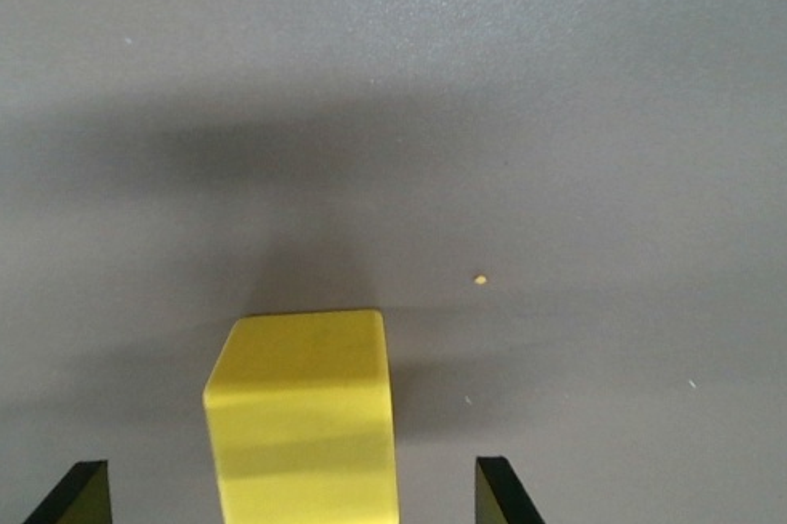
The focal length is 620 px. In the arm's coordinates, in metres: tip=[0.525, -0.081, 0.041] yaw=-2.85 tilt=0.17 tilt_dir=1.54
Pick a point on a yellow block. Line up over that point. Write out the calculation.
Yellow block: at (302, 425)
Spot straight below the gripper: (295, 456)
Gap right in the picture ≈ 0.003 m
Gap up in the picture ≈ 0.010 m
Picture right, in the arm's axes = (cos(yaw), sin(yaw)) = (cos(-2.85), sin(-2.85)) = (-0.958, -0.287)
Picture up, in the arm's axes = (-sin(yaw), cos(yaw)) = (0.287, -0.958)
Move = gap right × picture right + gap up × picture up = 0.003 × (-0.958, -0.287) + 0.010 × (0.287, -0.958) = (0.000, -0.010) m
Target = tip + move = (0.525, -0.081) + (0.000, -0.010) = (0.525, -0.091) m
Distance to move = √(0.000² + (-0.010)²) = 0.010 m
Lined up before the move (within 0.02 m)? 0.010 < 0.02, so yes
